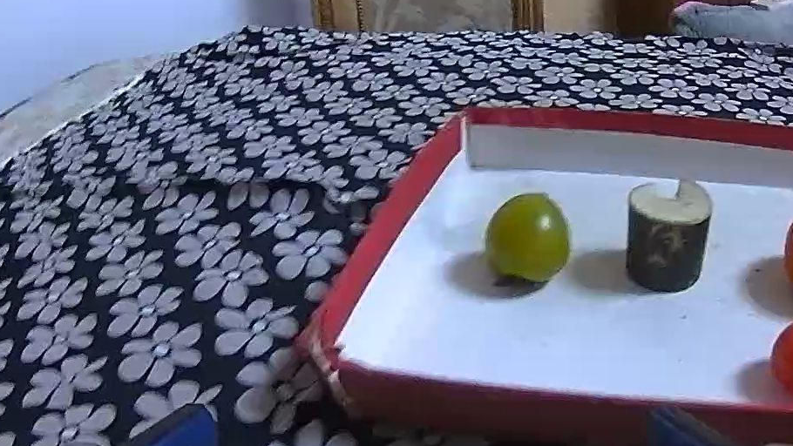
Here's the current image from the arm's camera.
Q1. Looking at the green fruit located at <526, 233>, how wide is it?
A1. ~33 mm

Q2. Tell me how far into the scene the green fruit located at <526, 233> sits, measured from the camera.
A2. ~248 mm

